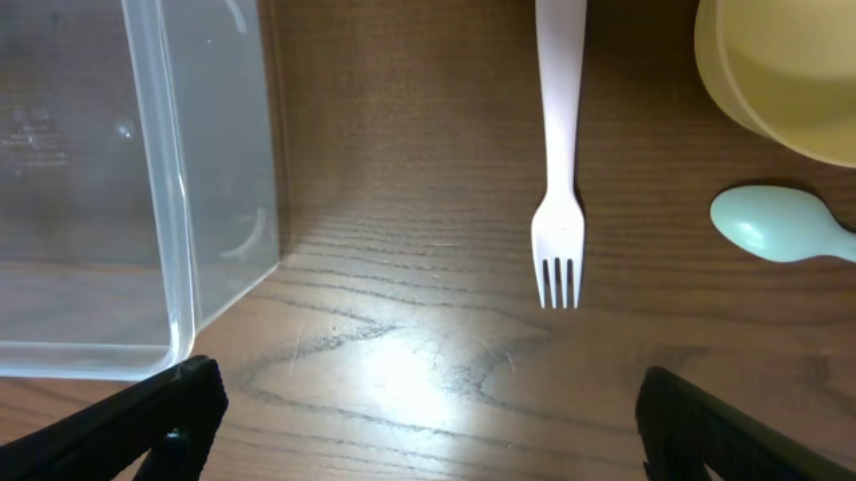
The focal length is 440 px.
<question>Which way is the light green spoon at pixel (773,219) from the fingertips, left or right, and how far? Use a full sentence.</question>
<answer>The left/right displacement of the light green spoon at pixel (773,219) relative to the tool tip is 15.9 cm right.</answer>
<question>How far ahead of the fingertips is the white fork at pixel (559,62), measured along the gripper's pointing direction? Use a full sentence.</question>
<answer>In the gripper's forward direction, the gap from the tips to the white fork at pixel (559,62) measures 14.0 cm.</answer>
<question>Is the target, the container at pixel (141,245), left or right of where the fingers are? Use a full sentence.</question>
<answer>Compared with the jaws, the container at pixel (141,245) is off to the left.</answer>
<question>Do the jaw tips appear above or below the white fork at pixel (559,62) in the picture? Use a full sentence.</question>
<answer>The jaw tips appear below the white fork at pixel (559,62) in the picture.</answer>
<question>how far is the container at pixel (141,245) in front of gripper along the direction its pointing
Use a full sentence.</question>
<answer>The remaining forward travel before the fingers are even with the container at pixel (141,245) is 15.7 cm.</answer>
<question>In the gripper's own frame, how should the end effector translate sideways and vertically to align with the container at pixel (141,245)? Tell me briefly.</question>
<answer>Shift 16.8 cm left and 3.8 cm down.</answer>
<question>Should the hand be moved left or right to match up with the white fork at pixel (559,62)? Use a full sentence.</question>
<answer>Horizontally, the white fork at pixel (559,62) is offset from the gripper to the right.</answer>
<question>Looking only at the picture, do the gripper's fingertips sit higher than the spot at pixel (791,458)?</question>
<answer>Yes.</answer>
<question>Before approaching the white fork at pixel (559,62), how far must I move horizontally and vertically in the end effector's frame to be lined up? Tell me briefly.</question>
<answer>It's 6.1 cm right and 6.3 cm up.</answer>
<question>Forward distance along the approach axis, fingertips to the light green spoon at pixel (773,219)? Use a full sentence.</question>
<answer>The gripper's remaining advance to be level with the light green spoon at pixel (773,219) is 11.2 cm.</answer>
